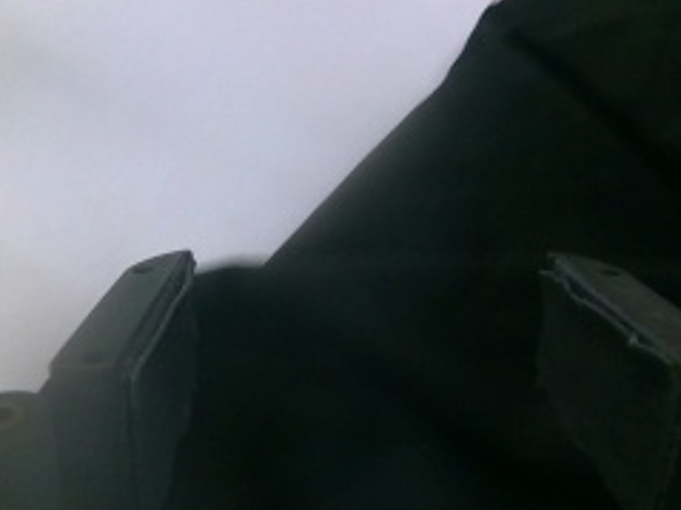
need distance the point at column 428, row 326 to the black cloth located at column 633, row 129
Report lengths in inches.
4.3in
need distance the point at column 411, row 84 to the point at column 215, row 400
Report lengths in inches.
5.5in
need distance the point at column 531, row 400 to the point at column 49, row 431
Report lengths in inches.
5.2in
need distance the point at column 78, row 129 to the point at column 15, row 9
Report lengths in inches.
3.2in
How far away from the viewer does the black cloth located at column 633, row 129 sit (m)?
0.219m
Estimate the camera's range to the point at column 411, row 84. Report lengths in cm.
23.5cm
